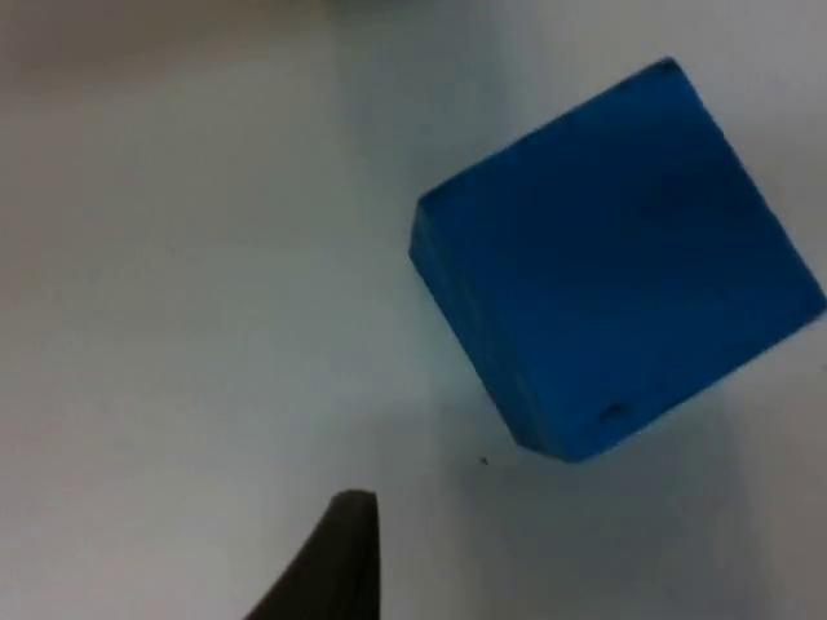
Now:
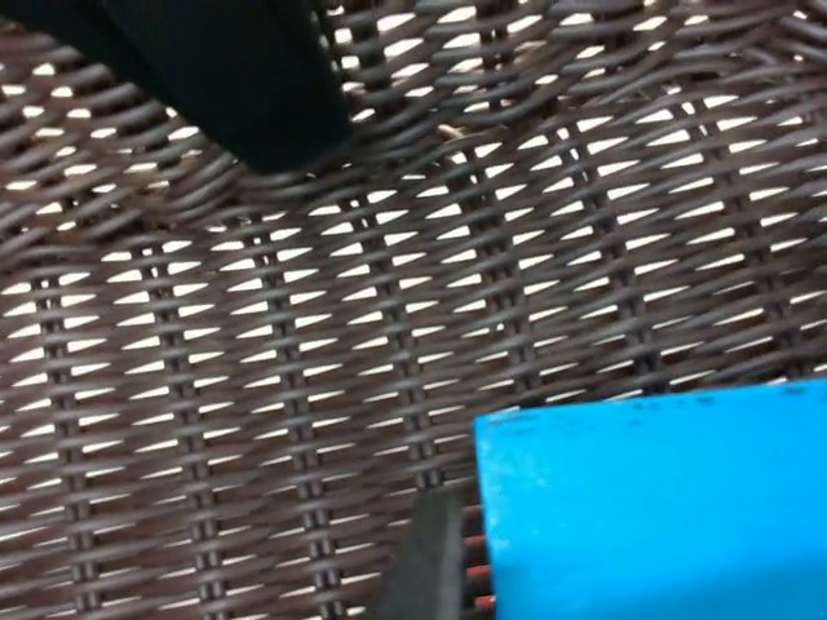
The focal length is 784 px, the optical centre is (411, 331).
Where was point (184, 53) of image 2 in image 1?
out of view
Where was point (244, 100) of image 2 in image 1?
out of view
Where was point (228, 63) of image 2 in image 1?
out of view
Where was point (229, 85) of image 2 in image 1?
out of view
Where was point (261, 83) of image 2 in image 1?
out of view
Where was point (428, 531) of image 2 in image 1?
on the gripper
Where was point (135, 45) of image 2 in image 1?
out of view
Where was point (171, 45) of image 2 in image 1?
out of view
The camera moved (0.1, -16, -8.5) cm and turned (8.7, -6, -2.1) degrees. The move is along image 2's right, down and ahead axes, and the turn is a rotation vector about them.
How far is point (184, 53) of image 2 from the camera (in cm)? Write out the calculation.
Same point in image 1: out of view, so can't triangulate
Depth by eye ~ 15.1 cm
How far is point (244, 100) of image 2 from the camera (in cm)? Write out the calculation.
Same point in image 1: out of view, so can't triangulate
Depth by eye ~ 16.3 cm
